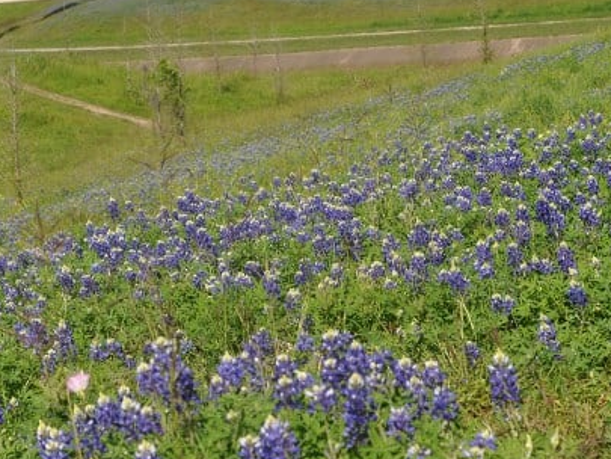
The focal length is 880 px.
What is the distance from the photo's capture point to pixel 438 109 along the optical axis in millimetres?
17346

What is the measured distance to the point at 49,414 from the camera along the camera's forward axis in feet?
16.7

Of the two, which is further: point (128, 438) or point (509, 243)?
point (509, 243)

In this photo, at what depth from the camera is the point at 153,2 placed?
76.4m

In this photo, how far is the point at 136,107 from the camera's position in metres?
44.4

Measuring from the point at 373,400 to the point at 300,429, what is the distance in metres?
0.36

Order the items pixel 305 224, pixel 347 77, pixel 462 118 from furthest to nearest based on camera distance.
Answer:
1. pixel 347 77
2. pixel 462 118
3. pixel 305 224

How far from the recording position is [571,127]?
9.74m

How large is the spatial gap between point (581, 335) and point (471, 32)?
149 feet

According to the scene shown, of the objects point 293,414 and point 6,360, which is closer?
point 293,414

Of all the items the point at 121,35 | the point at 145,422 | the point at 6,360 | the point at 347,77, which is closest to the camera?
the point at 145,422

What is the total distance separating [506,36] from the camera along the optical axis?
4322 centimetres

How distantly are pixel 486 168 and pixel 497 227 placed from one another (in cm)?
173

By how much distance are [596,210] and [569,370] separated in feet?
6.96

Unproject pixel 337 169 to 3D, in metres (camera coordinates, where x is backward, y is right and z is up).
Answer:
(-12.43, 0.44, 0.84)

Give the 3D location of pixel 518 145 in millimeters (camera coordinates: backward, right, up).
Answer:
(-10090, 2413, 951)

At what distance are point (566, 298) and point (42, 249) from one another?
3871 mm

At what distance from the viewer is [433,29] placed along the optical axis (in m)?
51.9

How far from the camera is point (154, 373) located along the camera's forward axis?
4175 millimetres

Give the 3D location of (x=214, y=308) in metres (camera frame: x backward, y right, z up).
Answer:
(-6.52, -0.67, -0.59)

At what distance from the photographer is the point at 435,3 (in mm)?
59265

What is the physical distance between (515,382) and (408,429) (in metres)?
0.69

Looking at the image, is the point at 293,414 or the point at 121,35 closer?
the point at 293,414
